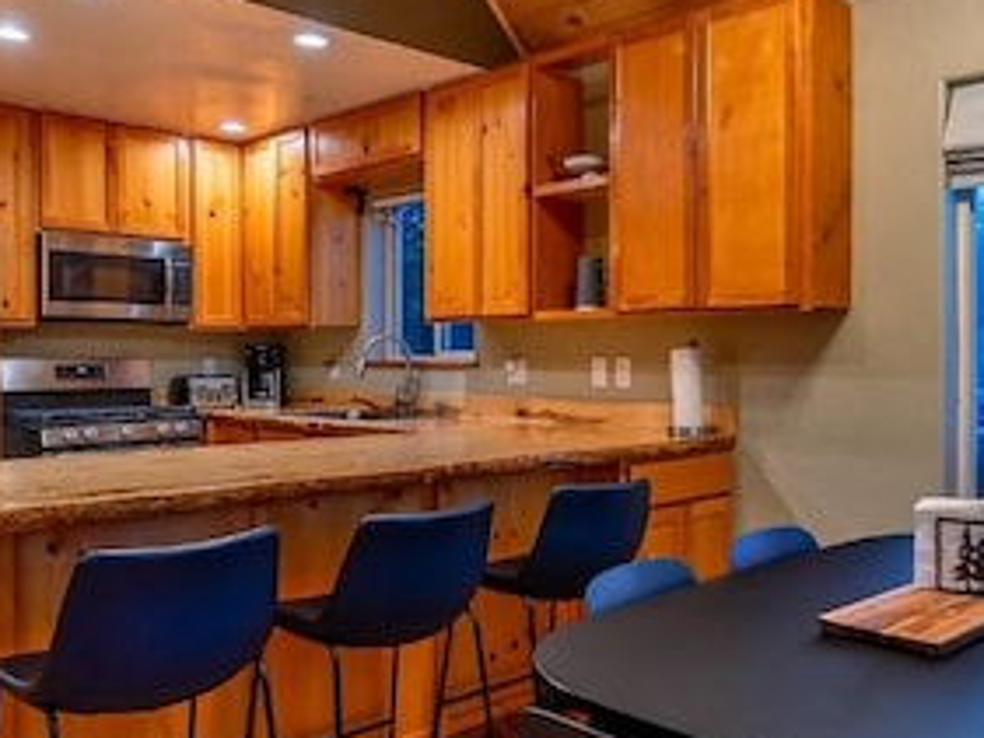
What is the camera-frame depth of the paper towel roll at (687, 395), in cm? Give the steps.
Edge pixels: (685, 343), (690, 436)
True size parallel to the image plane ~ 34.6 cm
Apparent size = sqrt((690 - 685)**2 + (436 - 343)**2) = 93 px
Focal length ~ 1000 px
Depth = focal length * true size / apparent size = 1000 * 34.6 / 93 = 372.0 cm
